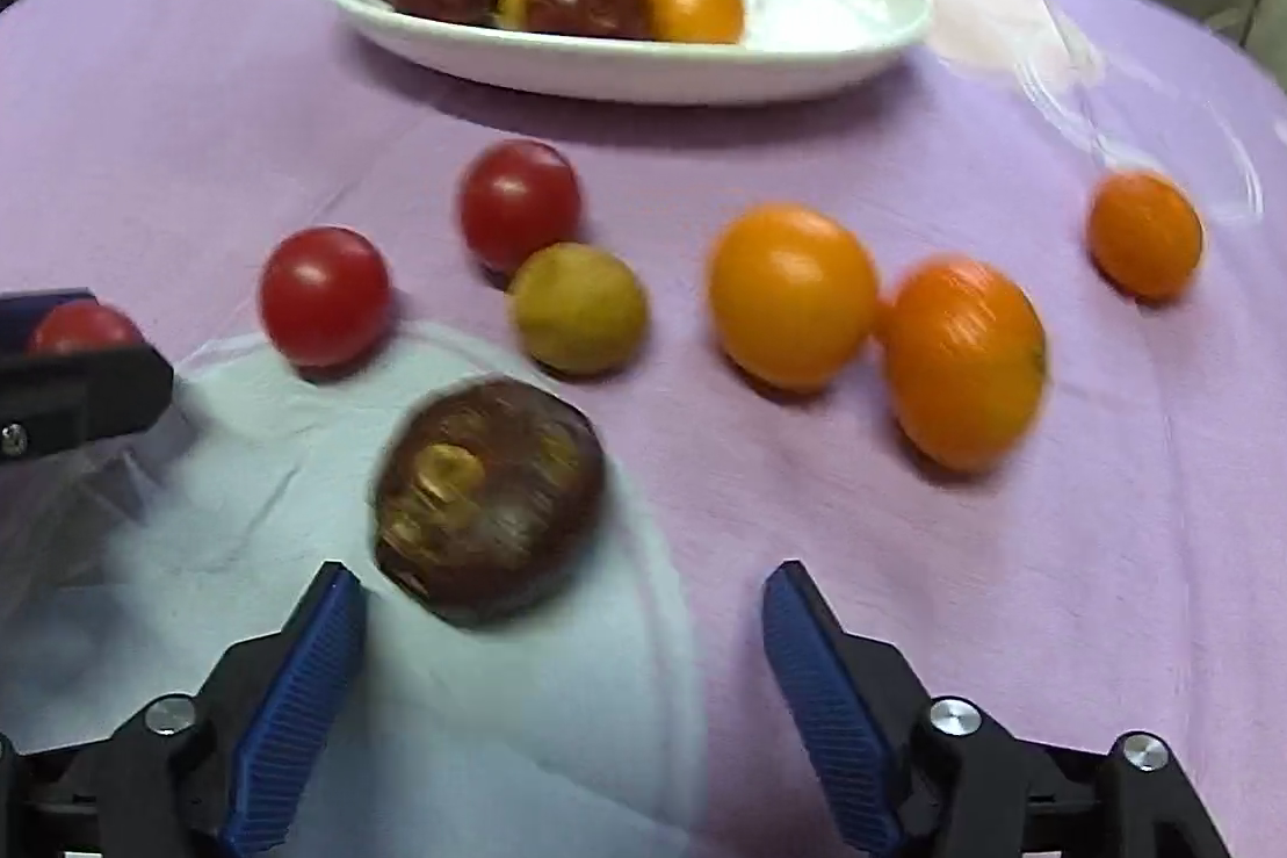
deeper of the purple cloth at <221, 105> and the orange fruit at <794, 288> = the purple cloth
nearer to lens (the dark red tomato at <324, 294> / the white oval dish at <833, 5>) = the dark red tomato
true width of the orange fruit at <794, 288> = 3.6cm
